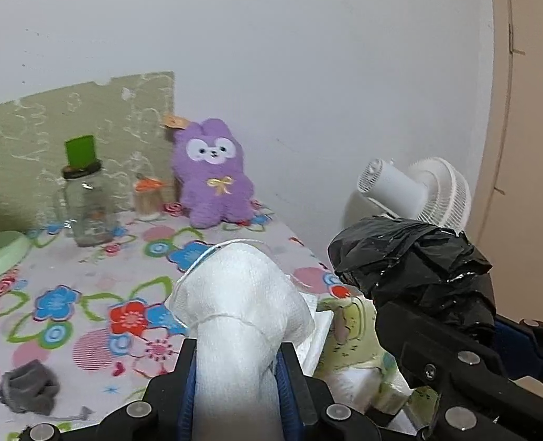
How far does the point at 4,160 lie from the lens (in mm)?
488

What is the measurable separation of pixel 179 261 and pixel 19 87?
1.591 feet

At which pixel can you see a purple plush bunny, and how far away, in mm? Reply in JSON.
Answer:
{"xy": [214, 173], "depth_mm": 573}

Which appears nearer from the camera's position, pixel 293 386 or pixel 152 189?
pixel 293 386

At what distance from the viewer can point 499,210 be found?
3.181ft

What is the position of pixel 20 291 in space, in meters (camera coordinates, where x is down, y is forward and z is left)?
(0.097, 0.376, 0.384)

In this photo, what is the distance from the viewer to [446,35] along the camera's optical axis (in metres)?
0.793

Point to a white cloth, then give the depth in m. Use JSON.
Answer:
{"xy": [240, 304], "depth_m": 0.104}

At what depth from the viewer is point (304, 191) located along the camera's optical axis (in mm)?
825

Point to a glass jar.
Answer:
(88, 210)

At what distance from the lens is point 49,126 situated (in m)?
0.513

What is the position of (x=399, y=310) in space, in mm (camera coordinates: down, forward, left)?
(30, 105, -46)

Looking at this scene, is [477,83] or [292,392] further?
[477,83]

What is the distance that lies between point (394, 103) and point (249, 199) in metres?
0.534

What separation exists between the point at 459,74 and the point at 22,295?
4.221 feet

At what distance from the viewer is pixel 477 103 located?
0.958m

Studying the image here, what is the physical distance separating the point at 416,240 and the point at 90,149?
0.509 m

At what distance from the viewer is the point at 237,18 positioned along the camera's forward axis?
0.583m

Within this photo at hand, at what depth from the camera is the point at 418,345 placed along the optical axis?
88mm

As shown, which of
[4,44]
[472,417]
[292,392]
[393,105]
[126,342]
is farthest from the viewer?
[393,105]

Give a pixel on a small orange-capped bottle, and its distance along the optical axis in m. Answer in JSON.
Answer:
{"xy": [148, 199], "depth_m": 0.583}

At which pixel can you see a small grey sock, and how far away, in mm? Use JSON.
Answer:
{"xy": [30, 388], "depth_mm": 201}
